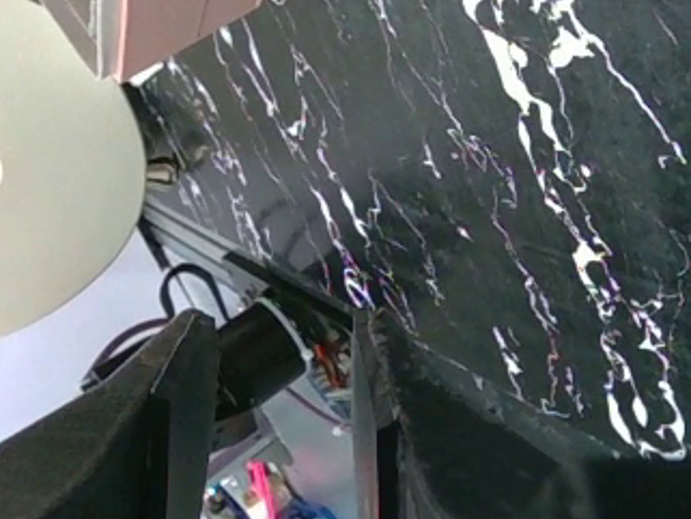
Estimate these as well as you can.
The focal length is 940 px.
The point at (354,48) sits 15.0 inches from the camera.
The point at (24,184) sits 25.0 inches from the camera.
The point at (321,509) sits 40.6 inches from the camera.
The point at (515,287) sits 15.2 inches from the camera.
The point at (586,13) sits 10.3 inches from the camera.
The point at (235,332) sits 25.5 inches from the camera.
